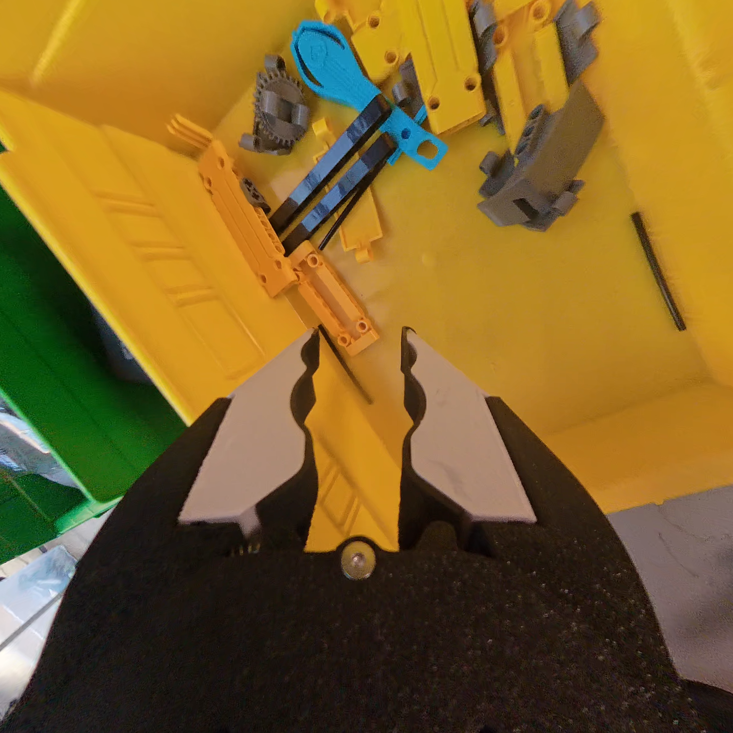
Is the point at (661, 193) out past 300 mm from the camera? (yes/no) no
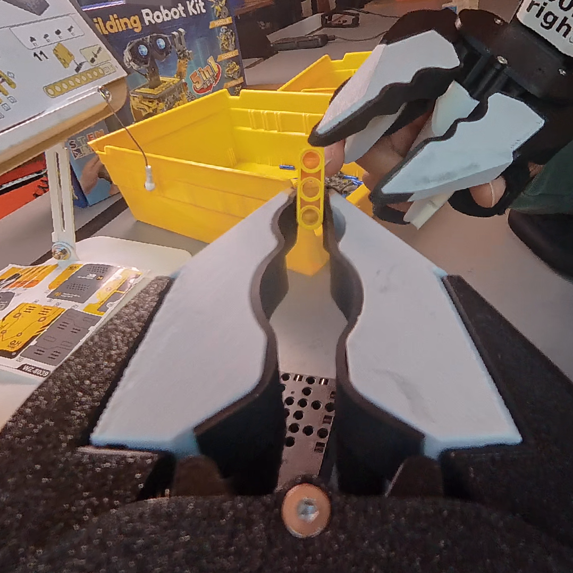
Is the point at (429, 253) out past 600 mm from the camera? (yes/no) no
